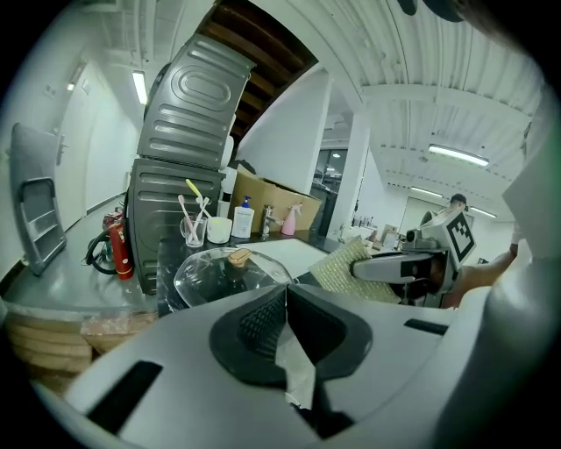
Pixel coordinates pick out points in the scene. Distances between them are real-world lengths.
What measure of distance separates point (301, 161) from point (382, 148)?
2.96 metres

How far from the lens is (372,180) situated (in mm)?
5141

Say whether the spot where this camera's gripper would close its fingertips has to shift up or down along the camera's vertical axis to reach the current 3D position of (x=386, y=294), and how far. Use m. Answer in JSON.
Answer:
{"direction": "down", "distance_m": 0.049}

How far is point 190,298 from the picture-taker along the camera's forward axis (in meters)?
0.21

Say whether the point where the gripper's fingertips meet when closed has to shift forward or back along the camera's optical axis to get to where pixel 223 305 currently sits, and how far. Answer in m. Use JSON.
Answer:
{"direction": "back", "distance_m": 0.045}

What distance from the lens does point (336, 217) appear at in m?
1.91

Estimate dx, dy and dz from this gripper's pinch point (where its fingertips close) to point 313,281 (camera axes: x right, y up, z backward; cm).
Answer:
(9.2, -13.7, -27.8)

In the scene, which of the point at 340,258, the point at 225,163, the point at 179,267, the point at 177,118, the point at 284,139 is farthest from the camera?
the point at 284,139

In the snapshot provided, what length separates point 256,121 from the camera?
175.7 centimetres

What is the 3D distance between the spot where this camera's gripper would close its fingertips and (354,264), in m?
0.10

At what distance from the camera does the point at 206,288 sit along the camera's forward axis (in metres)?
0.26

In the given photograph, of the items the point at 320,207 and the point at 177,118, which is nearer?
the point at 177,118

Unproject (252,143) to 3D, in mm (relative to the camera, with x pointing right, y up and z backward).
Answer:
(-503, 1333, -2036)

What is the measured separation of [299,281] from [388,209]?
23.216 ft

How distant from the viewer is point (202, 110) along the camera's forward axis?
0.54 metres

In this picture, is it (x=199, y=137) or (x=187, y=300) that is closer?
(x=187, y=300)

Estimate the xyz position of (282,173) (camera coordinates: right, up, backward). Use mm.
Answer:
(13, 574, -1515)

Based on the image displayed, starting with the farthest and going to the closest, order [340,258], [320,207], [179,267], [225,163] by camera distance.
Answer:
1. [320,207]
2. [225,163]
3. [179,267]
4. [340,258]

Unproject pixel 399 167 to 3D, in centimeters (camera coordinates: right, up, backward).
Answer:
(381.6, 174.2, -328.1)

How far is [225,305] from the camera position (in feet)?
0.21

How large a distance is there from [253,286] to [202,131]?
2.664 ft

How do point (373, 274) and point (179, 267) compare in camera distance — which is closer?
point (373, 274)

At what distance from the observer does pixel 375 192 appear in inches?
212.93

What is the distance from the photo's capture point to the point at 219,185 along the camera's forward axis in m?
0.77

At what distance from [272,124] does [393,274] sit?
7.104 feet

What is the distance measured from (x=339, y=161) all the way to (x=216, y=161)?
6009 millimetres

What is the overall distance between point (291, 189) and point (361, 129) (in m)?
1.69
